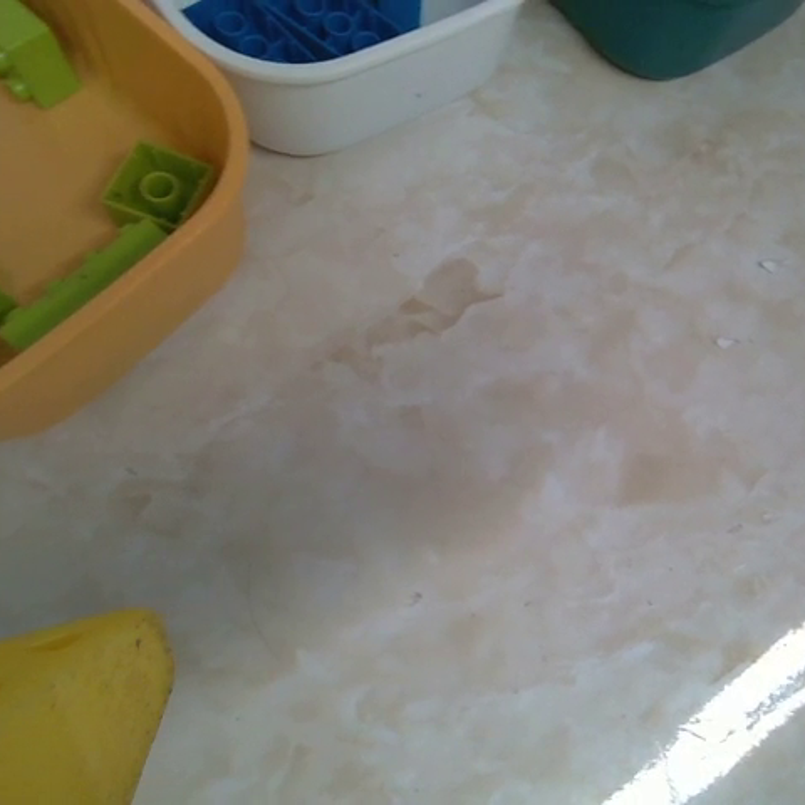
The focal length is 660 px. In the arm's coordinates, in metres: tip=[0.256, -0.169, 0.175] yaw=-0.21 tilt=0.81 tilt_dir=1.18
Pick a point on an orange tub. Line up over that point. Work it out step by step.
Orange tub: pixel (44, 163)
Going straight down, the gripper lands at: (416, 644)
Error right in the image ~ -0.164 m
Error up in the image ~ 0.187 m
Image right, in the arm's axes = (cos(yaw), sin(yaw)) = (cos(-0.21), sin(-0.21)) = (0.978, -0.208)
Image up, in the arm's axes = (-sin(yaw), cos(yaw)) = (0.208, 0.978)
Move = error right * image right + error up * image up = -0.164 * (0.978, -0.208) + 0.187 * (0.208, 0.978) = (-0.121, 0.217) m
New position = tip + move = (0.256, -0.169) + (-0.121, 0.217) = (0.135, 0.048) m
Length of the move = sqrt((-0.121)**2 + 0.217**2) = 0.248 m
Lined up before moving (within 0.02 m)? 0.248 >= 0.02, so no
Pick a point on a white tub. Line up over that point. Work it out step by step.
White tub: pixel (321, 108)
Going straight down, the gripper lands at: (416, 644)
Error right in the image ~ -0.048 m
Error up in the image ~ 0.190 m
Image right, in the arm's axes = (cos(yaw), sin(yaw)) = (cos(-0.21), sin(-0.21)) = (0.978, -0.208)
Image up, in the arm's axes = (-sin(yaw), cos(yaw)) = (0.208, 0.978)
Move = error right * image right + error up * image up = -0.048 * (0.978, -0.208) + 0.190 * (0.208, 0.978) = (-0.007, 0.196) m
New position = tip + move = (0.256, -0.169) + (-0.007, 0.196) = (0.249, 0.027) m
Length of the move = sqrt((-0.007)**2 + 0.196**2) = 0.196 m
Lined up before moving (within 0.02 m)? 0.196 >= 0.02, so no
